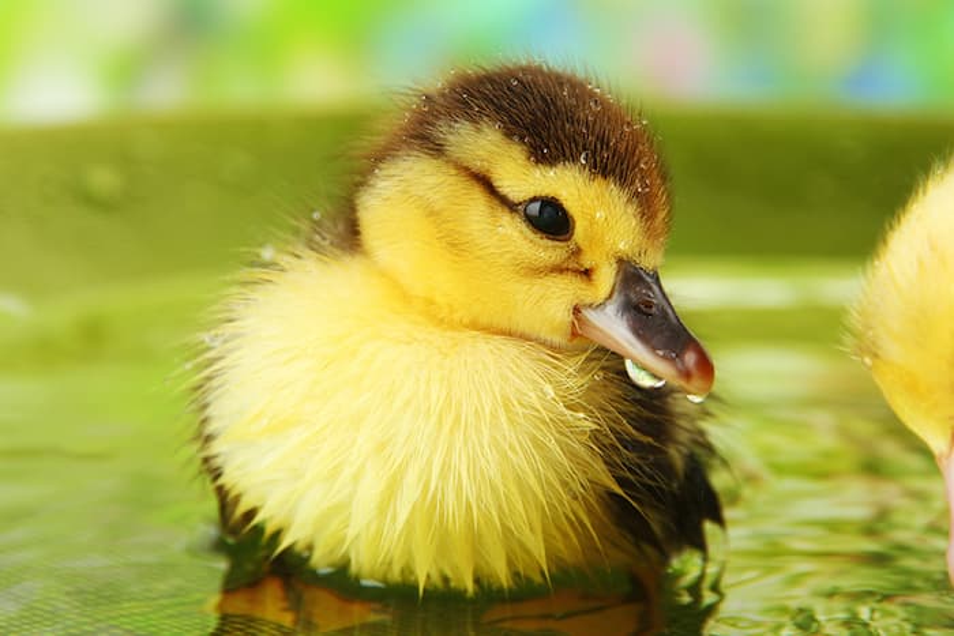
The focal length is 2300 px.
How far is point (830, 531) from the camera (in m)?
0.340
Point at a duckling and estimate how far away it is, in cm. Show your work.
Location: (472, 354)
Endpoints: (325, 567), (635, 117)
Apparent span = sqrt((635 - 325)^2 + (567 - 117)^2) = 546 px
Real span: about 7.2 cm
Depth = focal length * real span / apparent span = 2300 * 7.2 / 546 = 30.3 cm
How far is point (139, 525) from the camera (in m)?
0.339
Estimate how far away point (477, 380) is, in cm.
29.9
